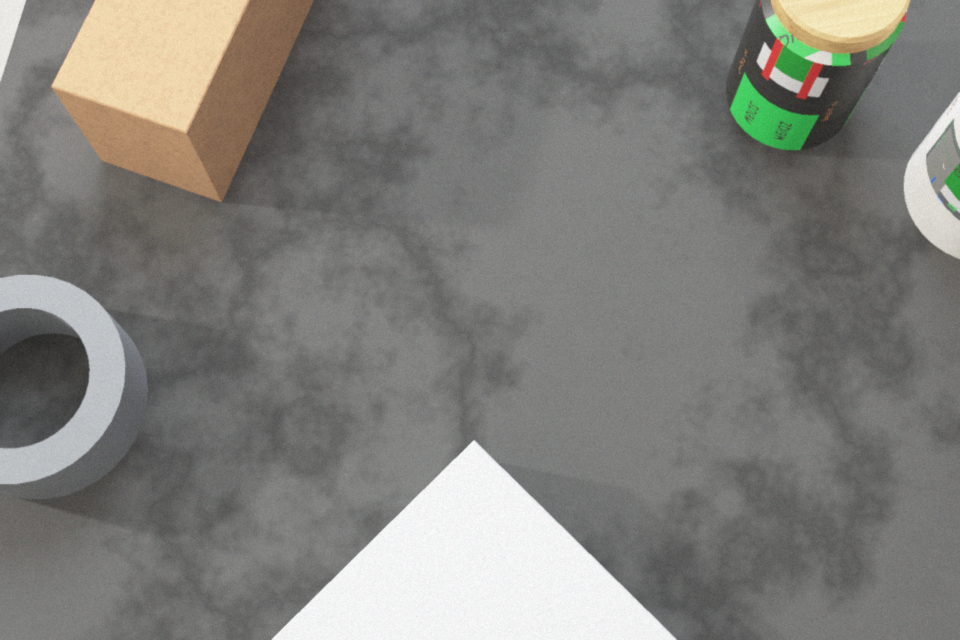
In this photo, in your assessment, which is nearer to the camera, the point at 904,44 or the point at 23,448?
the point at 23,448

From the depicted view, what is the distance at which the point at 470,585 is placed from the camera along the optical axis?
0.66 metres

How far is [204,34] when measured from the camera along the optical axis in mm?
690

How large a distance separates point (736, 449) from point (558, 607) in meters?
0.14

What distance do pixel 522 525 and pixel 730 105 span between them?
28.4cm

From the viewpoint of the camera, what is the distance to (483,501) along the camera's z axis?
66.7 centimetres

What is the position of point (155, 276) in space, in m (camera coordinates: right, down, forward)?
(-0.186, -0.025, 0.752)

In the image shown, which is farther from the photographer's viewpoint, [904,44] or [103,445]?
[904,44]

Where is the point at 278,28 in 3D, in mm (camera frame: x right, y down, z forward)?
(-116, -168, 757)

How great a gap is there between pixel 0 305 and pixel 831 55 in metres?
0.45

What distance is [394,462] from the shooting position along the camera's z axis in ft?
2.36

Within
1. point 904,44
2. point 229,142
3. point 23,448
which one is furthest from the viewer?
point 904,44

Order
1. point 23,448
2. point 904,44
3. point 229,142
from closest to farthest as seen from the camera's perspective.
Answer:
point 23,448 < point 229,142 < point 904,44

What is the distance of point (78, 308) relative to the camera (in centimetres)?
69.6

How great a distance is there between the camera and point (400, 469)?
71.9 centimetres

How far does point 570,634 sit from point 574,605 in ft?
0.05

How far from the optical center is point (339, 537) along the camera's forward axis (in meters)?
0.71

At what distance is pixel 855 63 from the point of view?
668 mm

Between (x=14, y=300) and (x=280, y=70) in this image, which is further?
(x=280, y=70)

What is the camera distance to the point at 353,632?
64.8 centimetres

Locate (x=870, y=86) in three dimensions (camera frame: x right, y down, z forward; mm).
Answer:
(234, -140, 785)

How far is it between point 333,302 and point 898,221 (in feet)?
1.08

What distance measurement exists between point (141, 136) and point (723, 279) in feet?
1.09
